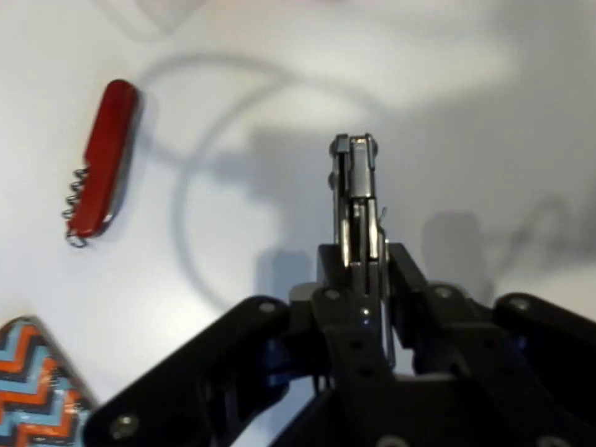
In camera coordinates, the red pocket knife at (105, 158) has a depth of 9.8 inches.
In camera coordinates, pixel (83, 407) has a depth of 9.7 inches.
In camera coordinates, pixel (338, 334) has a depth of 4.0 inches.
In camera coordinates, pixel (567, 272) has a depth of 11.2 inches.
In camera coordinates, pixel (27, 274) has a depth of 10.1 inches.
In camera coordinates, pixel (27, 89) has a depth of 10.4 inches.
